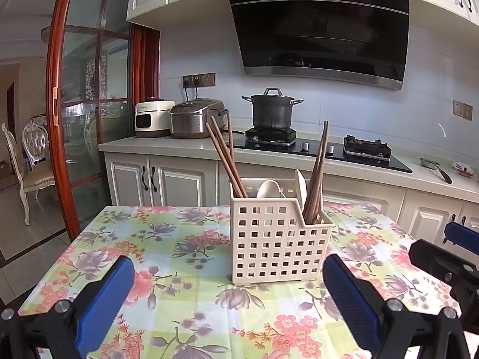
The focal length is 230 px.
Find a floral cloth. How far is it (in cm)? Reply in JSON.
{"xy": [270, 357], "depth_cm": 21.7}
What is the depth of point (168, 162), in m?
1.034
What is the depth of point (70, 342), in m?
0.047
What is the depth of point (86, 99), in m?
1.177
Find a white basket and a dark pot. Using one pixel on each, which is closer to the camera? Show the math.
White basket: at (274, 246), depth ≈ 31.0 cm
Dark pot: at (271, 110), depth ≈ 97.8 cm
Comparison: 31.0 < 97.8
Closer to the camera: white basket
